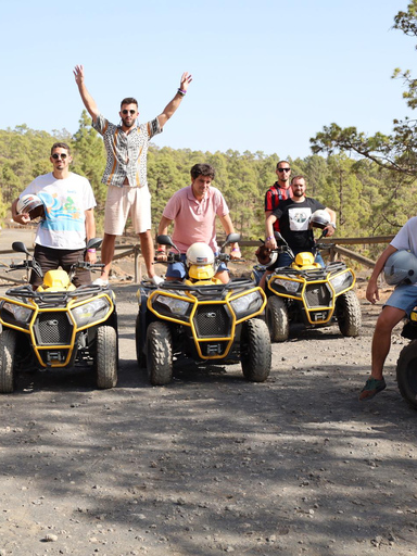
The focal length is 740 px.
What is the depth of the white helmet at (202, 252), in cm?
753.1
